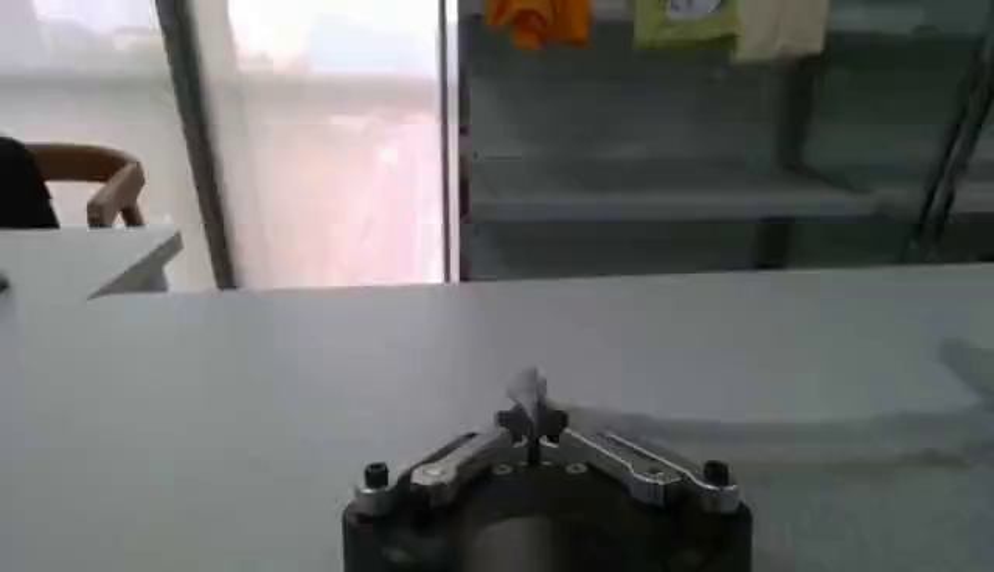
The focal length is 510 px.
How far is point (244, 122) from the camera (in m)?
1.44
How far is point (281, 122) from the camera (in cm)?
145.0
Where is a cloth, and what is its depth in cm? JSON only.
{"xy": [544, 27], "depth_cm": 88.0}
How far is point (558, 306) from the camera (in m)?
0.45
